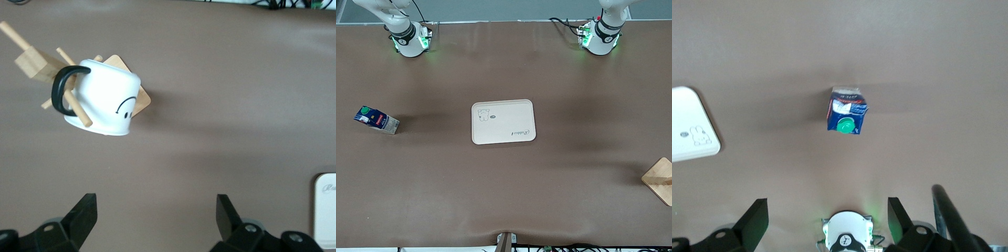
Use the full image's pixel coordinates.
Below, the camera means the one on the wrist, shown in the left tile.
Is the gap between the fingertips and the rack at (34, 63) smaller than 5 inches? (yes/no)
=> No.
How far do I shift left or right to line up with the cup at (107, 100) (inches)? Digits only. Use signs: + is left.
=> 2.8
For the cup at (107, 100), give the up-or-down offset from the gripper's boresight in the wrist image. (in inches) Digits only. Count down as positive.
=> -3.5
